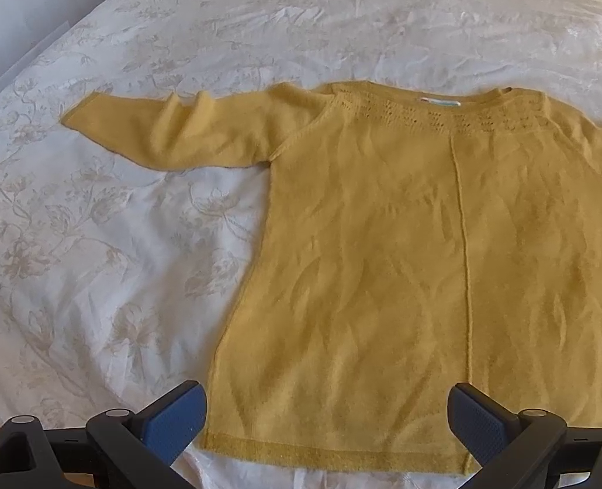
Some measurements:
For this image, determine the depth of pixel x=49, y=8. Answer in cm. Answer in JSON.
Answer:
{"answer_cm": 140.9}
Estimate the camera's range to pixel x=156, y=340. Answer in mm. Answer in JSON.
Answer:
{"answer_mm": 392}
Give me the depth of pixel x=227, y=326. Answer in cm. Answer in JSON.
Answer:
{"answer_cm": 38.1}
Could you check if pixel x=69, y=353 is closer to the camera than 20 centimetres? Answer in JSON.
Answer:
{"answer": false}
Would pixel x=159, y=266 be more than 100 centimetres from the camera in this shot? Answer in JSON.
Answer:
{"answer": false}
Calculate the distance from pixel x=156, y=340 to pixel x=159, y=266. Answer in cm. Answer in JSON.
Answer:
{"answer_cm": 8.6}
